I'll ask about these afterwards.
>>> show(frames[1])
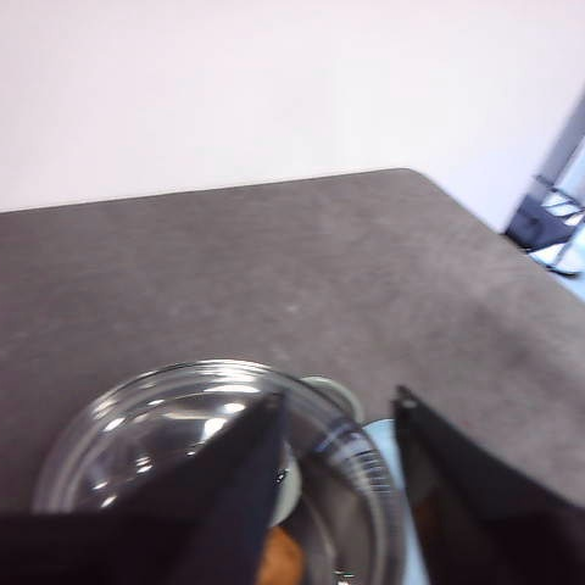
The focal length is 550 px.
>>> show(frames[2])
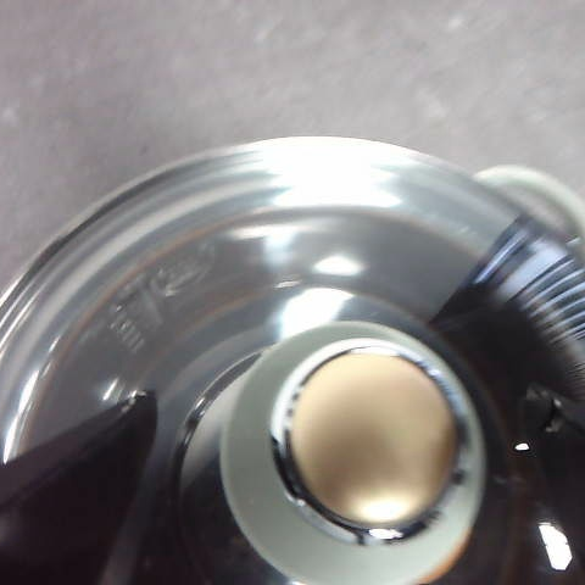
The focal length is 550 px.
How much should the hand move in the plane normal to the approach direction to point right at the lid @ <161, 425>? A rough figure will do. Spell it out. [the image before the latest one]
left: thirteen centimetres and down: sixteen centimetres
